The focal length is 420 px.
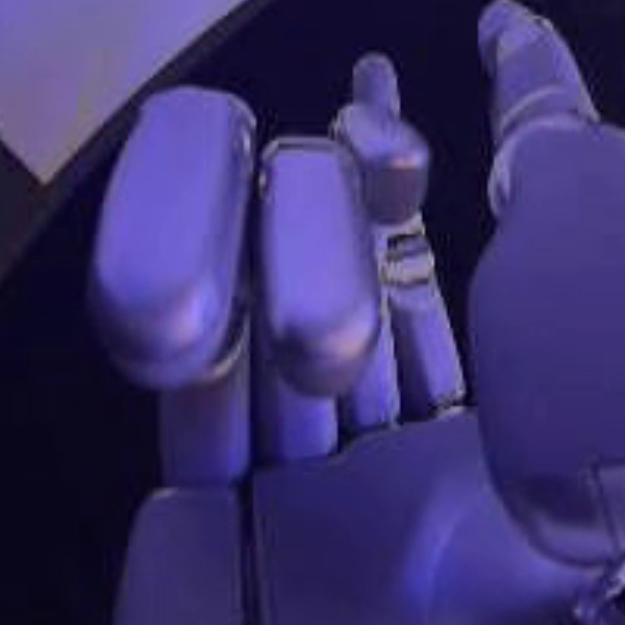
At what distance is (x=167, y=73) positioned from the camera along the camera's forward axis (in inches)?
8.90

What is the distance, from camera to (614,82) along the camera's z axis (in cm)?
67.2

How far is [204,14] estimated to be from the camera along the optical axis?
21.0 centimetres

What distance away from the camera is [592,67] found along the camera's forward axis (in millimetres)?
662
